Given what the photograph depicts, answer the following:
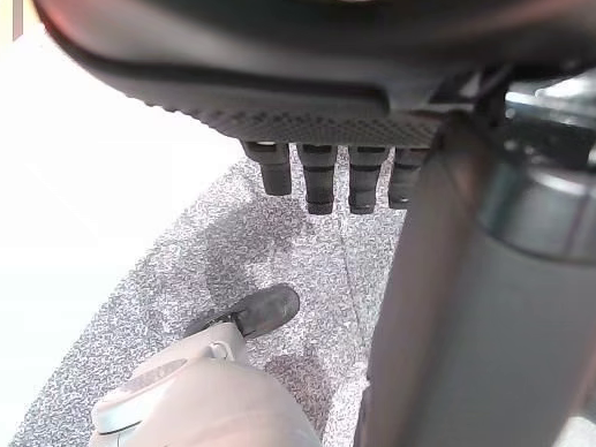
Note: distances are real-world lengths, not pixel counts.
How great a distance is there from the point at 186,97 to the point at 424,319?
60mm

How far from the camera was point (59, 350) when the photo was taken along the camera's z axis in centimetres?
54.7

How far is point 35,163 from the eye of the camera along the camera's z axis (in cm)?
59.0

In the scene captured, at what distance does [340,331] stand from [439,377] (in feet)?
1.800

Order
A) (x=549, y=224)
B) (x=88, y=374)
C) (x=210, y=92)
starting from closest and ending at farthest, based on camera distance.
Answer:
(x=549, y=224) → (x=210, y=92) → (x=88, y=374)

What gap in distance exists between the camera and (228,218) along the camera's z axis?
0.601 m

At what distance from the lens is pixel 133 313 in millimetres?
564

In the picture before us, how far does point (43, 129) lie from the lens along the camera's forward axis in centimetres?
60.1

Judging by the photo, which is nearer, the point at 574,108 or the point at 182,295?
the point at 574,108

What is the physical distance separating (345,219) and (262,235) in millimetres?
147

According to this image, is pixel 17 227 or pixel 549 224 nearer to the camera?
pixel 549 224

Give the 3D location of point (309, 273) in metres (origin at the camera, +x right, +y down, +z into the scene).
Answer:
(0.020, 0.085, 0.594)

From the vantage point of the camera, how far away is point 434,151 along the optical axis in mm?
62

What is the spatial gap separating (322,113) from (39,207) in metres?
0.644

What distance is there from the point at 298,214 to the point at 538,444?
55.9cm

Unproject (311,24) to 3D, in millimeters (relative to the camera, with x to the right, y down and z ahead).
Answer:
(2, -28, 50)

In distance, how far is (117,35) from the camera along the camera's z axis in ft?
0.186

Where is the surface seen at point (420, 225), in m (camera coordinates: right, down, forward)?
(0.023, 0.000, 0.063)

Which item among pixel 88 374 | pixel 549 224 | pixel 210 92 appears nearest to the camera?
pixel 549 224

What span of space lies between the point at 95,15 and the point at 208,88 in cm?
1.8

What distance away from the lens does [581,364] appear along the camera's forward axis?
1.96 inches

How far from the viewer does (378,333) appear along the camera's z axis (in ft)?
0.265

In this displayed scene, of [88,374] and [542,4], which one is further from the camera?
[88,374]
